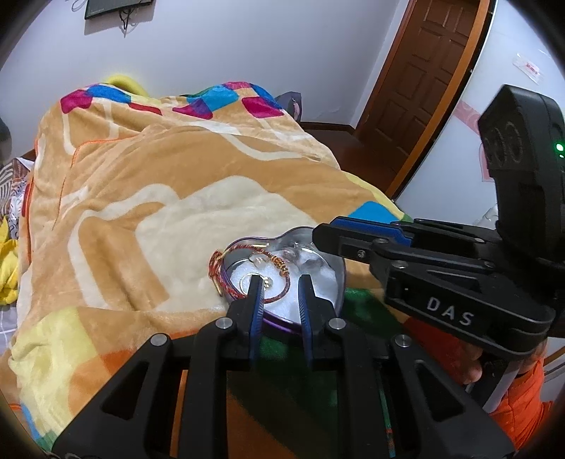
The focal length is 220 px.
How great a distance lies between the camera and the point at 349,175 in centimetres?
33.9

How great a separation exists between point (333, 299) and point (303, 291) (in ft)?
0.197

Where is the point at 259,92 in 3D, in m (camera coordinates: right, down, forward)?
(-0.077, -0.445, 0.613)

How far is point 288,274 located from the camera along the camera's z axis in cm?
16.9

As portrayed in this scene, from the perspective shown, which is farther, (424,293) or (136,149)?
(136,149)

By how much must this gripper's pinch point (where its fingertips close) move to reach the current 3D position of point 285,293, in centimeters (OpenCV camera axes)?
(0.2, 1.3, 2.3)

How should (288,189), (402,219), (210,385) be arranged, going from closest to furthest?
1. (210,385)
2. (288,189)
3. (402,219)

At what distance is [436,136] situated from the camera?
2.746 feet

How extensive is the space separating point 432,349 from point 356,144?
205.0 cm

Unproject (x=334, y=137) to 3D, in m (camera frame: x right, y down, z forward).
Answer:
(0.478, -0.836, 1.860)

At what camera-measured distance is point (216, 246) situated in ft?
0.648

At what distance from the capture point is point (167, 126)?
1.212ft

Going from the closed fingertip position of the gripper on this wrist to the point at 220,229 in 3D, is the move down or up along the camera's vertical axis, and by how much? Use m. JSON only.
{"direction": "up", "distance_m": 0.033}

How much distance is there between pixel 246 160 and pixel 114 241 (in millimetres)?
189

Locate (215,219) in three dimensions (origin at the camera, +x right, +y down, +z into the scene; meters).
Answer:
(-0.070, -0.008, 0.217)

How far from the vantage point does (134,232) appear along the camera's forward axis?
0.176 meters

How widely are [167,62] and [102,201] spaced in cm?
120.3

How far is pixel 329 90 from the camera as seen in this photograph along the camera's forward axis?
5.085 feet

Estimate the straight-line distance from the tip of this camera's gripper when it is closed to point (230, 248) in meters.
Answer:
0.054

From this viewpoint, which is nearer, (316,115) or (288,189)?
(288,189)

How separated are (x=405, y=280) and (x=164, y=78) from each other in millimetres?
1422

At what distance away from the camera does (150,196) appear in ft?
0.671

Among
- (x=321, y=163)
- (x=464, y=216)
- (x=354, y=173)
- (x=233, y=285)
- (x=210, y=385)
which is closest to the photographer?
(x=210, y=385)

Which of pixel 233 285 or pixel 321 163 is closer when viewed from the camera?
pixel 233 285

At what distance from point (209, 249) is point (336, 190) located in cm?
18.3

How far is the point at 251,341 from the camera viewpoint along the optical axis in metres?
0.072

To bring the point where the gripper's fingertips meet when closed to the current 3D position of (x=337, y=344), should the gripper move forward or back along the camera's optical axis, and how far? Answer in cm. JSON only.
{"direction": "back", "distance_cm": 6.1}
